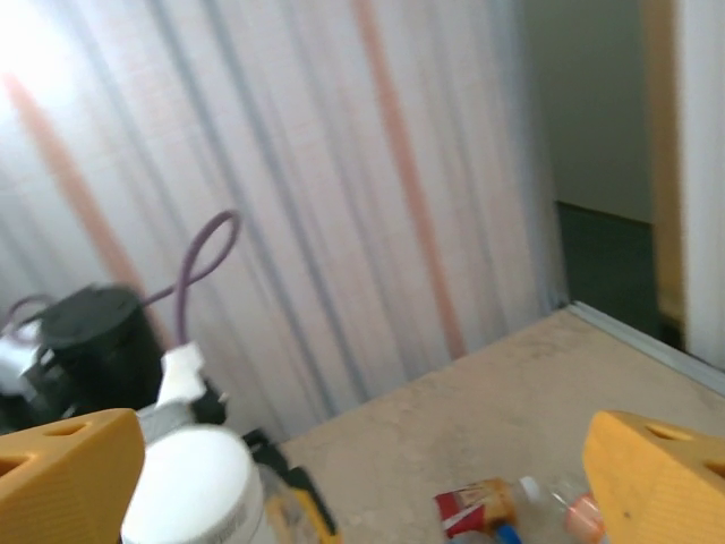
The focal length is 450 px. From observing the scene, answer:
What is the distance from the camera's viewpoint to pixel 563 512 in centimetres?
55.8

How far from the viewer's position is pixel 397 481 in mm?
681

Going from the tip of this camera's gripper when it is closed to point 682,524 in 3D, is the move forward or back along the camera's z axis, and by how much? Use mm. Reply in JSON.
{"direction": "back", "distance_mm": 26}

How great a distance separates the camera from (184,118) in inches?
27.45

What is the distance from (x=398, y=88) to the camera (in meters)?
0.77

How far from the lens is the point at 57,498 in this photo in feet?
0.23

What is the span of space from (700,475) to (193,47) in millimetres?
771

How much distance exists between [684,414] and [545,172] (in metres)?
0.47

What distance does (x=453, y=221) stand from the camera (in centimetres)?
87.9

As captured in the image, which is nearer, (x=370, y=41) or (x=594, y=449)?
(x=594, y=449)

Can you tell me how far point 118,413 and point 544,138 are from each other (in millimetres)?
903

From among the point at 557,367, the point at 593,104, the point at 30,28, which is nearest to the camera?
the point at 30,28

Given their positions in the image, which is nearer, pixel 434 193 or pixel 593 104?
pixel 434 193

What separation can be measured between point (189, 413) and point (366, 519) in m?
0.54

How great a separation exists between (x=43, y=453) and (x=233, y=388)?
0.83 m

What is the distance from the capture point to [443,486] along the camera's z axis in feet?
2.12

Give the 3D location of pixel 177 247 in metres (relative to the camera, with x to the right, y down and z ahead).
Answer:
(-0.309, -0.036, 0.752)

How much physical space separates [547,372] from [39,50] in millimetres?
938

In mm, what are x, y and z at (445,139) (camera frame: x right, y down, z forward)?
(159, -239, 824)

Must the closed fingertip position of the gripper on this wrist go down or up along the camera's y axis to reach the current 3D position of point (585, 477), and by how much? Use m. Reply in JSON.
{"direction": "down", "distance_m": 0.244}

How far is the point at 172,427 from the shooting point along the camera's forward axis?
186 millimetres

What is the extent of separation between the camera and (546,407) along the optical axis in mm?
717

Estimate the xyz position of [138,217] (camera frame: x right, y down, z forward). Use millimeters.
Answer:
(-359, -85, 722)

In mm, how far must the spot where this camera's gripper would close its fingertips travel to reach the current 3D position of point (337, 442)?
755

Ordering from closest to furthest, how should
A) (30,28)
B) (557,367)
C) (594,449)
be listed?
(594,449), (30,28), (557,367)

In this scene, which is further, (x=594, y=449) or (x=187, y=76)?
(x=187, y=76)

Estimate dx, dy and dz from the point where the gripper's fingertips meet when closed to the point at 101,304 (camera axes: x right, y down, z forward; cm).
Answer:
(-15.7, -1.3, 17.4)
